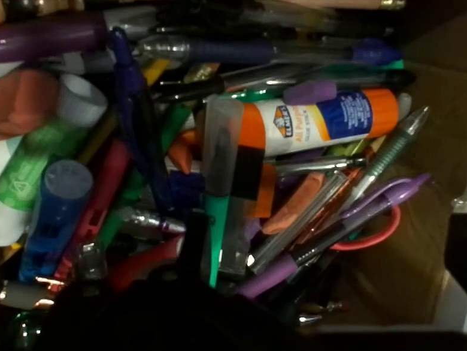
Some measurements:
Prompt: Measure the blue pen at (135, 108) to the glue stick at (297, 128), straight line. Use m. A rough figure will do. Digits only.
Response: 0.08

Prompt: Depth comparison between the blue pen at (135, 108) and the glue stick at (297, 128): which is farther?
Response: glue stick

